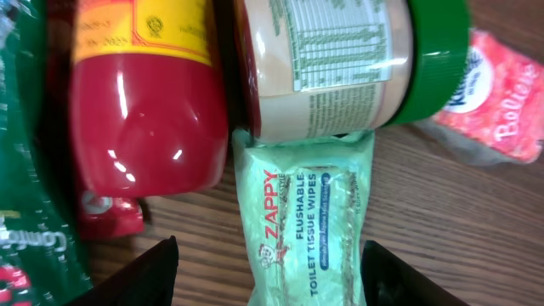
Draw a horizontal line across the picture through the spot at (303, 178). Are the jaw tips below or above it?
The jaw tips appear below the spot at (303, 178) in the picture.
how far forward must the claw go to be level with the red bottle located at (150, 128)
That'd be 21 mm.
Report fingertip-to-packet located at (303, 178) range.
About 46 mm.
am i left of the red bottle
No.
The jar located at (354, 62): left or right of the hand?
It's right for the jar located at (354, 62).
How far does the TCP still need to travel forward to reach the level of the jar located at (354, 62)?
Something like 29 mm.
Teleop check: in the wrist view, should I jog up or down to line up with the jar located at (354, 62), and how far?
Offset is 60 mm up.
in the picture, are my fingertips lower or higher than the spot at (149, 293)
In the picture, the fingertips appear higher than the spot at (149, 293).
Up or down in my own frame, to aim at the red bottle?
Up.
